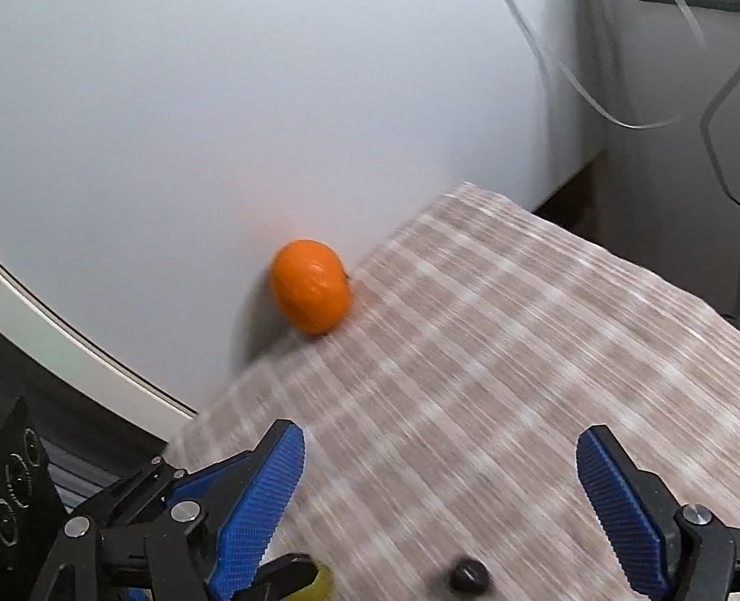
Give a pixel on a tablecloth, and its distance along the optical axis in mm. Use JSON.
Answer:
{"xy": [502, 365], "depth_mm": 250}

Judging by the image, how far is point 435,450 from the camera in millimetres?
237

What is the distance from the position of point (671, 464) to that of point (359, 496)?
0.614ft

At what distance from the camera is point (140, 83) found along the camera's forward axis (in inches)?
8.77

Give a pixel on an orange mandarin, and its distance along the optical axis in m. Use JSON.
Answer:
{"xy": [309, 286], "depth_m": 0.304}

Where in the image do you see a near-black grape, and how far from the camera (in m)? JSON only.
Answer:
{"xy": [469, 577], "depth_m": 0.168}

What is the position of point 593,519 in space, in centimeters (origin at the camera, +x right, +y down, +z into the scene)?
(11.2, 11.4, 17.0)

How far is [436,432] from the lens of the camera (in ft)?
0.80

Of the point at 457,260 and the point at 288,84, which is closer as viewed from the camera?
the point at 288,84

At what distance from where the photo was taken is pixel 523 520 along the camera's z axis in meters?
0.19

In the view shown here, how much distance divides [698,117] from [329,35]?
1.276 feet

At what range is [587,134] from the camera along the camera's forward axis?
1.551 ft

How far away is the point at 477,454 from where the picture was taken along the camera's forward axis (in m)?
0.22

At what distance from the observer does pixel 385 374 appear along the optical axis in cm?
28.9

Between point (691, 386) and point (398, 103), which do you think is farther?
point (398, 103)

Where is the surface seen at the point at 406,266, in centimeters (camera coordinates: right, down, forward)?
(3.0, -2.8, 34.3)

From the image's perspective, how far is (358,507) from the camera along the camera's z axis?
0.23m

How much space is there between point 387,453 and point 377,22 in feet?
1.06

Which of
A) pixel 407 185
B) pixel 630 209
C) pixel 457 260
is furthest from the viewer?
pixel 630 209

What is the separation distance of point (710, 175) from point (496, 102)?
27.0cm
